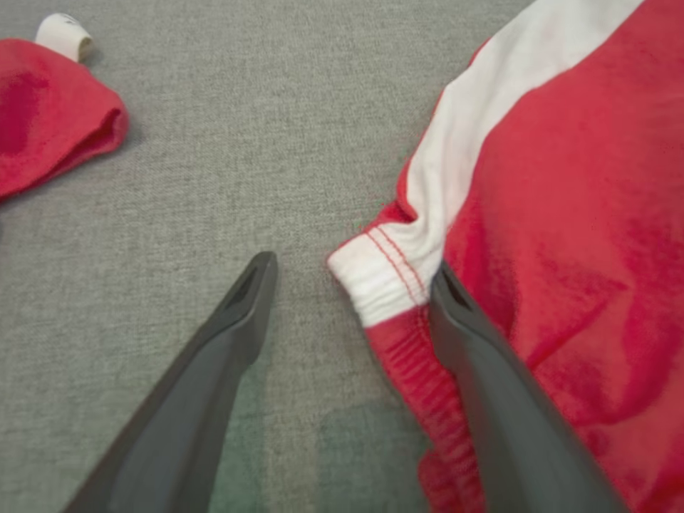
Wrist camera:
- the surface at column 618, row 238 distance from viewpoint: 10.8 cm
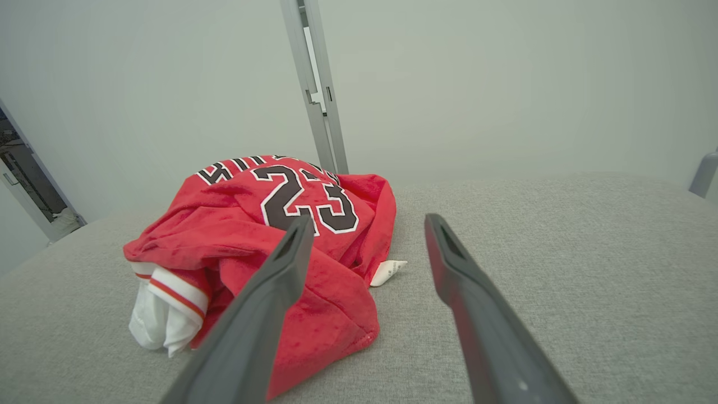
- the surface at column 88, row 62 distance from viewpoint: 72.1 cm
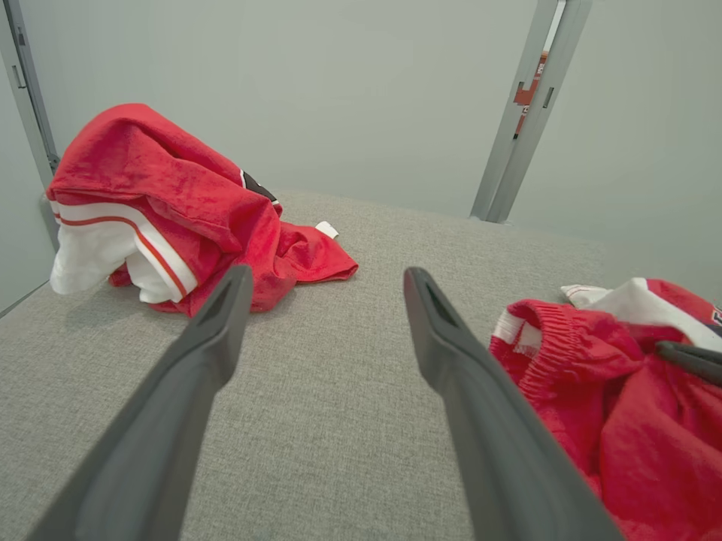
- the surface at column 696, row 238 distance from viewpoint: 77.6 cm
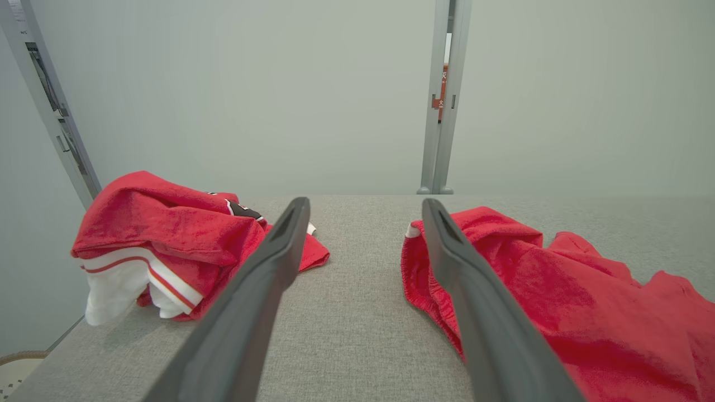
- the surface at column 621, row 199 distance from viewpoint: 46.1 cm
